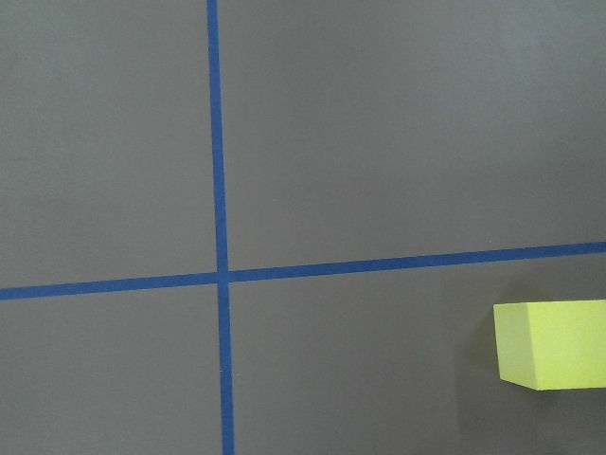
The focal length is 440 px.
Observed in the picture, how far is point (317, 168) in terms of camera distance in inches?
15.95

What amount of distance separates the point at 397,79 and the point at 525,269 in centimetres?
21.1

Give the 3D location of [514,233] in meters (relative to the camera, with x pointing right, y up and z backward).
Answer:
(0.191, -0.004, -0.396)

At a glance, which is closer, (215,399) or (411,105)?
(215,399)

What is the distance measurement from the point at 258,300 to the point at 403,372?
13.9cm

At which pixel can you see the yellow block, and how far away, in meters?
[553,343], 0.322 meters

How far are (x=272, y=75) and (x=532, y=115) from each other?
24.9 cm

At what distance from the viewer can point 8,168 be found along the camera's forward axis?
1.328 feet

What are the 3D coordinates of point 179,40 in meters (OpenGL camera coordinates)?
(-0.120, 0.184, -0.427)

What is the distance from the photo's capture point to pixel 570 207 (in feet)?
1.311

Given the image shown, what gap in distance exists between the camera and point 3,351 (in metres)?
0.377

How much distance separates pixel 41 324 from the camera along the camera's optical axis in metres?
0.381

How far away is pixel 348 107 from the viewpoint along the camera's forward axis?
415 millimetres

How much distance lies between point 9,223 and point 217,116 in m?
0.211

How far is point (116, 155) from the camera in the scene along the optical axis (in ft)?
1.335

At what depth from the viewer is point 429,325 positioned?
0.382 meters

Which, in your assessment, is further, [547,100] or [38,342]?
[547,100]
